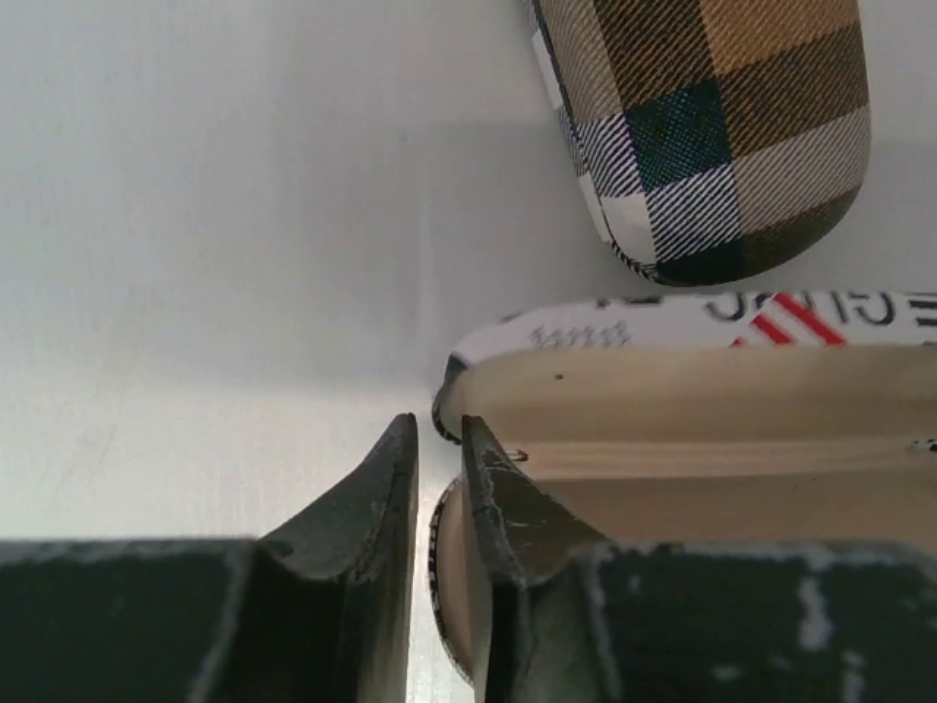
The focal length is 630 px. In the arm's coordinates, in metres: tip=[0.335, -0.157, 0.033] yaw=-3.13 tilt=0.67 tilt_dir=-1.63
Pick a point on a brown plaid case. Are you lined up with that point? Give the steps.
Brown plaid case: pixel (707, 88)
Spot straight below the gripper: (436, 415)
Error right in the image ≈ 0.051 m
Error up in the image ≈ 0.073 m
Image right, in the arm's axes = (cos(yaw), sin(yaw)) = (cos(-3.13), sin(-3.13)) = (-1.000, -0.012)
Image up, in the arm's axes = (-sin(yaw), cos(yaw)) = (0.012, -1.000)
Move = error right × image right + error up × image up = 0.051 × (-1.000, -0.012) + 0.073 × (0.012, -1.000) = (-0.050, -0.074) m
Goal = tip + move = (0.335, -0.157) + (-0.050, -0.074) = (0.285, -0.231) m
Distance to move = √((-0.050)² + (-0.074)²) = 0.089 m
Lined up (within 0.02 m)? 0.089 ≥ 0.02, so no
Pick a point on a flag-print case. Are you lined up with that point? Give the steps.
Flag-print case: pixel (732, 416)
Spot straight below the gripper: (436, 415)
Error right in the image ≈ 0.074 m
Error up in the image ≈ 0.000 m
Image right, in the arm's axes = (cos(yaw), sin(yaw)) = (cos(-3.13), sin(-3.13)) = (-1.000, -0.012)
Image up, in the arm's axes = (-sin(yaw), cos(yaw)) = (0.012, -1.000)
Move = error right × image right + error up × image up = 0.074 × (-1.000, -0.012) + 0.000 × (0.012, -1.000) = (-0.074, -0.001) m
Goal = tip + move = (0.335, -0.157) + (-0.074, -0.001) = (0.261, -0.158) m
Distance to move = √((-0.074)² + (-0.001)²) = 0.074 m
Lined up (within 0.02 m)? 0.074 ≥ 0.02, so no
